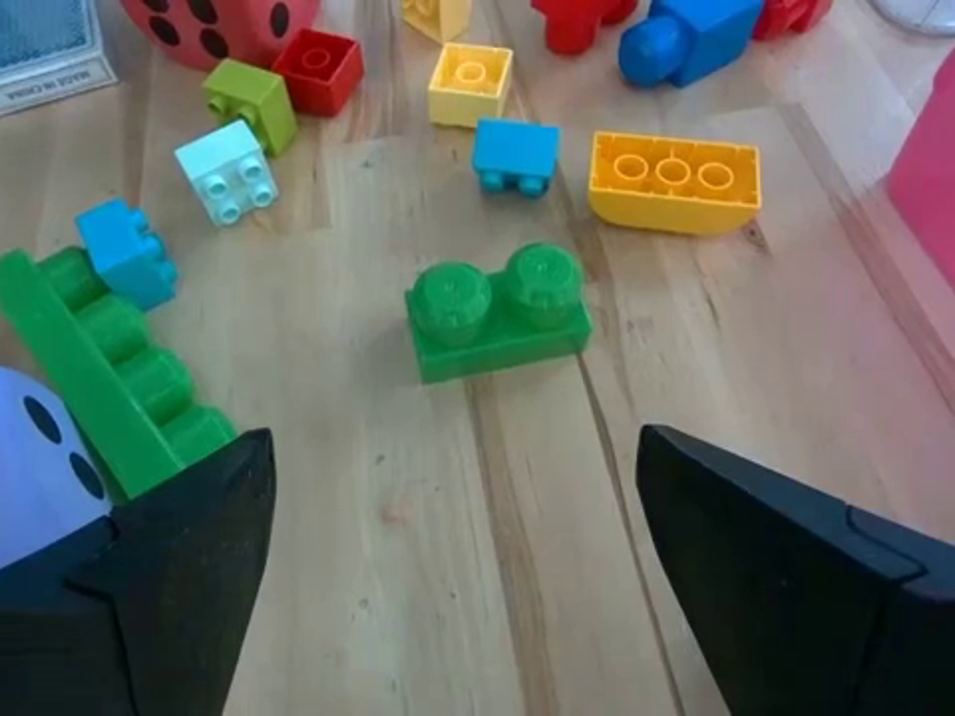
<question>Someone behind the camera has a finger on the long green brick at [106, 368]. Should I tell them to slide it left or right to reach the green two-stud brick at [496, 315]?</question>
<answer>Right</answer>
<question>Seen from the camera, in which direction would pushing the green two-stud brick at [496, 315] sideways first bring it nearer to the long green brick at [106, 368]: left or right?</question>
<answer>Left</answer>
